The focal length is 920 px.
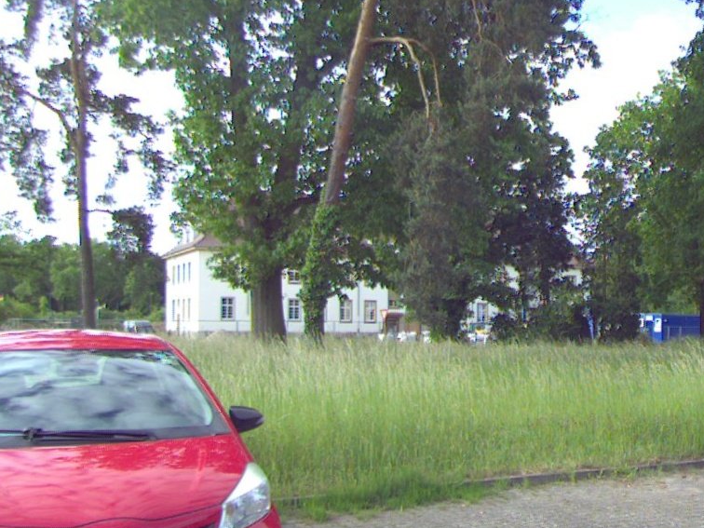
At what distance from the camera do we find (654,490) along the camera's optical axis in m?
8.12

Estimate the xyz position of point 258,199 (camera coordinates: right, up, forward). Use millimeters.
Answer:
(-2995, 2021, 31389)

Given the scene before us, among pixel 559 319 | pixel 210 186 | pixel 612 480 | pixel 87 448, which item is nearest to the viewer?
pixel 87 448

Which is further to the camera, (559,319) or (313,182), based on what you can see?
(559,319)

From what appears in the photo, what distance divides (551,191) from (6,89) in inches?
1193

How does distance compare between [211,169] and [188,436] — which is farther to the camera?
[211,169]

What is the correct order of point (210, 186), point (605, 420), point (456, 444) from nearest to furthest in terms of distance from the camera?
point (456, 444) < point (605, 420) < point (210, 186)

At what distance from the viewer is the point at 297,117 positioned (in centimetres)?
2894

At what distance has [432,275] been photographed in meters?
25.9

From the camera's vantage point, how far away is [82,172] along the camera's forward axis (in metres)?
45.0

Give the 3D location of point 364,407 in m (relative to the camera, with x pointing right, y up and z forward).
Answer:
(0.15, -1.50, 9.98)

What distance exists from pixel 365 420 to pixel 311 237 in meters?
19.3

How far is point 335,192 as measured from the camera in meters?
29.9

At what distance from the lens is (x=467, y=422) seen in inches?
388

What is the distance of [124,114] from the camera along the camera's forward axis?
1779 inches

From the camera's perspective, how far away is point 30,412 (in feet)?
19.5

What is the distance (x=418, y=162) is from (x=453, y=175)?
983mm

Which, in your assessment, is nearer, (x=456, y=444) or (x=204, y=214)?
(x=456, y=444)

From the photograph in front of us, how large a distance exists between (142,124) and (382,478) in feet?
126

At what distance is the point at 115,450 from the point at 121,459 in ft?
0.29

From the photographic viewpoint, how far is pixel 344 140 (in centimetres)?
3194

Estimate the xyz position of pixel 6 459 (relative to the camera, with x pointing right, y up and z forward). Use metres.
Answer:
(-1.51, -0.84, 4.27)

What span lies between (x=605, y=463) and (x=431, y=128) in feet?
54.9
